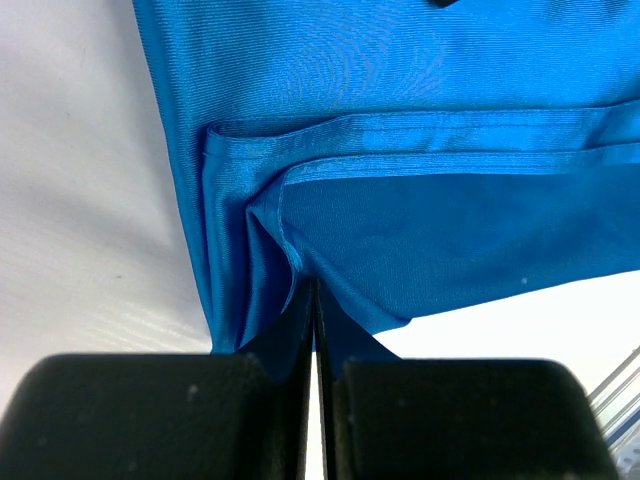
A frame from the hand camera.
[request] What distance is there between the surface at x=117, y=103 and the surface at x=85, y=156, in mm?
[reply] Around 18 mm, point to point.
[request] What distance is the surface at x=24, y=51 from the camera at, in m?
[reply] Roughly 0.099 m from the viewpoint.
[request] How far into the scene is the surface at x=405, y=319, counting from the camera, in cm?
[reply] I'd estimate 16.6 cm.
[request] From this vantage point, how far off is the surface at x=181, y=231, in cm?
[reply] About 13.1 cm.
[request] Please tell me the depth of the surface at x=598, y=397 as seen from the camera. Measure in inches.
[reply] About 11.1 in from the camera.
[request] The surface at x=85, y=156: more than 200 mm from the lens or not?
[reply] no
